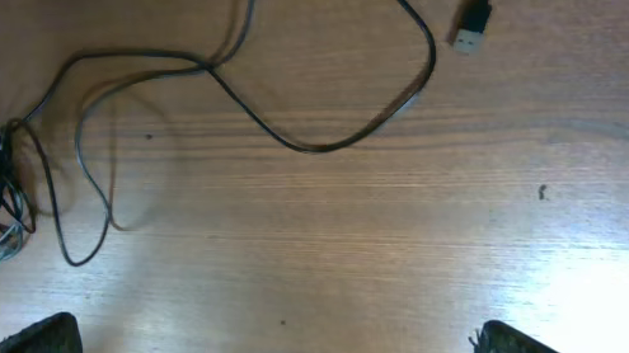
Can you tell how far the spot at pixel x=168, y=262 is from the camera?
367 millimetres or so.
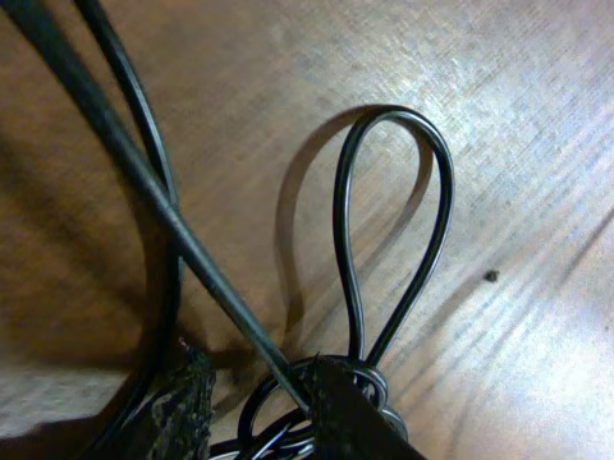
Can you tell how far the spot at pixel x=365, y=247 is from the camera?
111 millimetres or so.
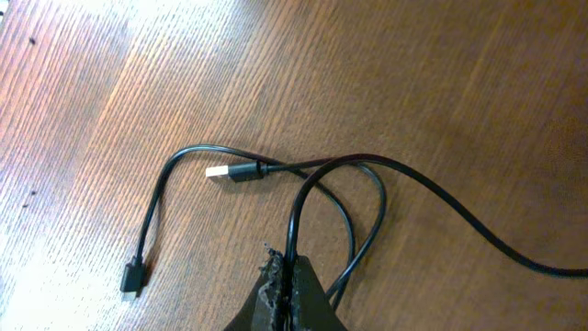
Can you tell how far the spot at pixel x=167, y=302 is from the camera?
176 millimetres or so.
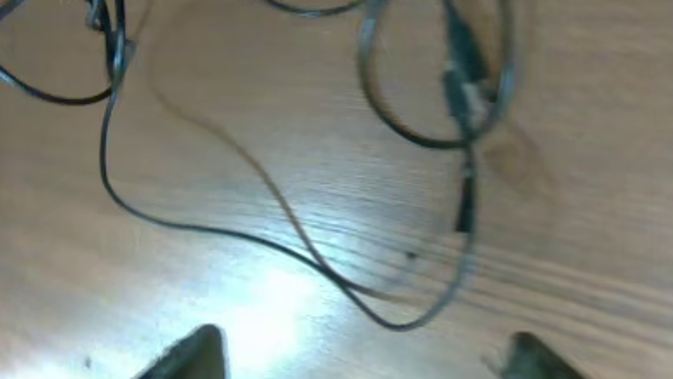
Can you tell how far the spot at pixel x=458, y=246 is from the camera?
301 millimetres or so.
